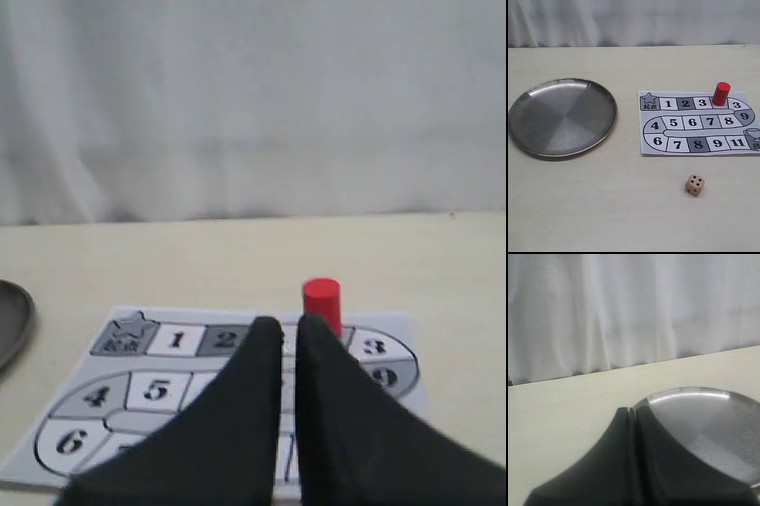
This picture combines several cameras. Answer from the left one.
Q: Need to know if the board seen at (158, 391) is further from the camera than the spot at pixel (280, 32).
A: no
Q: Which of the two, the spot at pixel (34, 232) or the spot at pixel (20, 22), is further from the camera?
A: the spot at pixel (34, 232)
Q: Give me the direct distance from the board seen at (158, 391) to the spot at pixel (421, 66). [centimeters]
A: 45.9 centimeters
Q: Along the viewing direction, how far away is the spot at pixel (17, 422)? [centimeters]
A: 41.9 centimeters
